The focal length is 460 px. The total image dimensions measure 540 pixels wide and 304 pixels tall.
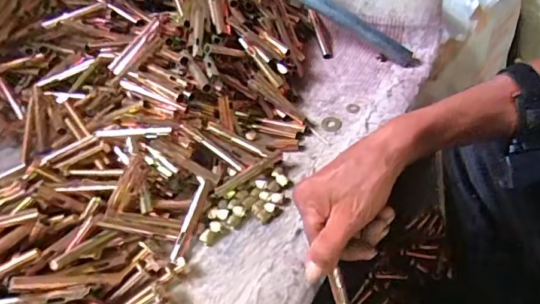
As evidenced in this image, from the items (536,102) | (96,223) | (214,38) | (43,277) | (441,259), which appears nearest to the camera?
(536,102)

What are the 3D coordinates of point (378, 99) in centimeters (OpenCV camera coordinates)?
(14.3, -6.9, 58.2)

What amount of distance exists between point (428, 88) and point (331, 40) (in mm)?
167

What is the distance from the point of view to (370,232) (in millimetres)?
379

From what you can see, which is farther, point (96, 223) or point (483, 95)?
point (96, 223)

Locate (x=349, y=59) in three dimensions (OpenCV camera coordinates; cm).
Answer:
(11.8, -13.6, 65.5)

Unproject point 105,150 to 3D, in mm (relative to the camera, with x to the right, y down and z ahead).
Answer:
(-181, -3, 545)

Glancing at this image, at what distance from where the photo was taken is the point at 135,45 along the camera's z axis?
58.5 cm

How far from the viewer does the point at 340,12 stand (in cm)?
61.8

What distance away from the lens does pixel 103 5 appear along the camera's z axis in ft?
2.168

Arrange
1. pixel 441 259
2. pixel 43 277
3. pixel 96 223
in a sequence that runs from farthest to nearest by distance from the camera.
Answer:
pixel 441 259 > pixel 96 223 > pixel 43 277

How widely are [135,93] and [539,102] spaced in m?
0.422

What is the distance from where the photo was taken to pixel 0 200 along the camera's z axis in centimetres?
47.2

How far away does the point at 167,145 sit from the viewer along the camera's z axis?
51.9 cm

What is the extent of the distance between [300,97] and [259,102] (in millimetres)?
63

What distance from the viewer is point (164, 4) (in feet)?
2.373

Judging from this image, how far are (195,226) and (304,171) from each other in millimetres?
133

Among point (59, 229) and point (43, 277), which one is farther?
point (59, 229)

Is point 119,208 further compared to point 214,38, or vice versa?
point 214,38

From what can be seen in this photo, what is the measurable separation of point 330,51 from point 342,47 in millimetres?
21

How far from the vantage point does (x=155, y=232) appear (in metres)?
0.487

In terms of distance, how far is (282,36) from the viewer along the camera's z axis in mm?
651

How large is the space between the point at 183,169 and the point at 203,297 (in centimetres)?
13.6
